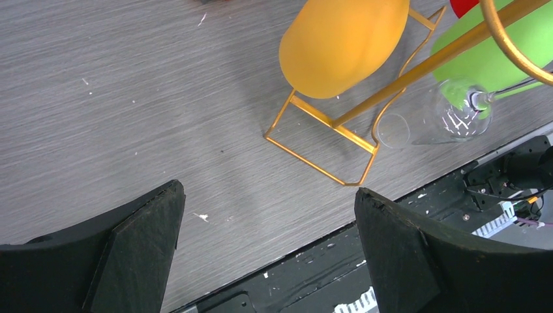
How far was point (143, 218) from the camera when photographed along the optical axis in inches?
4.00

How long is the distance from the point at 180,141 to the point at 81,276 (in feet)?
1.138

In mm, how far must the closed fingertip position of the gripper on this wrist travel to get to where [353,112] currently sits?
210

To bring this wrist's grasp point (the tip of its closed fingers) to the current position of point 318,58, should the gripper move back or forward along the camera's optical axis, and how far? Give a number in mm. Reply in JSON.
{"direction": "forward", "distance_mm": 59}

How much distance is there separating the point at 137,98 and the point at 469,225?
569mm

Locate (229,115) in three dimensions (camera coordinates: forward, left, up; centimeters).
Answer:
(41.9, 6.9, 6.3)

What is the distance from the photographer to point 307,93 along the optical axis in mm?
250

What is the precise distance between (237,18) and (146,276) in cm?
42.1

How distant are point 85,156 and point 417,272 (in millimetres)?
417

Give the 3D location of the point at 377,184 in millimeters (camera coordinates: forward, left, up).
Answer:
(456, -163, -44)

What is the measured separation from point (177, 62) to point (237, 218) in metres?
0.243

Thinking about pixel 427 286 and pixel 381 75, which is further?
pixel 381 75

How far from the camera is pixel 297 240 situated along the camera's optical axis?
0.420 m

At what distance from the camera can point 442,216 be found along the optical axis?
473 millimetres

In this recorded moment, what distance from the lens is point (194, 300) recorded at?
0.383 metres

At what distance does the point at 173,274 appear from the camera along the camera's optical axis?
1.250 ft

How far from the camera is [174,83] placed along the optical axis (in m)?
0.407

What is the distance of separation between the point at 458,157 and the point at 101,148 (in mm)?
569

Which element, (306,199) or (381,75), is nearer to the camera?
(306,199)

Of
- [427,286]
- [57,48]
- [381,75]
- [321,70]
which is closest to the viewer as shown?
[427,286]

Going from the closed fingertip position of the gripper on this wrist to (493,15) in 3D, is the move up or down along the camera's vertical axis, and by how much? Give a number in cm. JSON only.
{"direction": "up", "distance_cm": 7.7}

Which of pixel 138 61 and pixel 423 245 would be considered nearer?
pixel 423 245

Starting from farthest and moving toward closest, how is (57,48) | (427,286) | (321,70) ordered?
1. (57,48)
2. (321,70)
3. (427,286)

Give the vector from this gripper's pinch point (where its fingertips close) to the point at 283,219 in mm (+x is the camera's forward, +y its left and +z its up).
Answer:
(270, -13, -74)

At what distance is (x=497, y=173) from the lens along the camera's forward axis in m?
0.492

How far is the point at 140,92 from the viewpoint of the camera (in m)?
0.396

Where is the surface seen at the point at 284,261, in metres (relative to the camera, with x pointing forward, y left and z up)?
(0.413, -0.012, -0.153)
